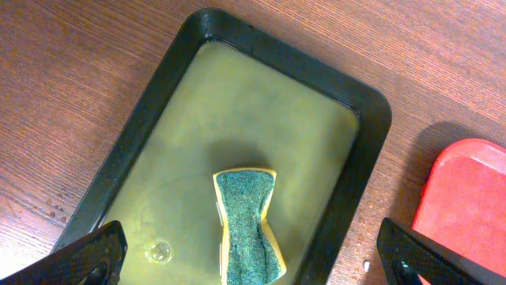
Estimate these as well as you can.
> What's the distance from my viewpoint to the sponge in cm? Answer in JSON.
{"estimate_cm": 19.7}
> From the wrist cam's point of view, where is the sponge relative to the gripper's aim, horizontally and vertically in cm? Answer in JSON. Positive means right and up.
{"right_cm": 0.1, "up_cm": -9.9}
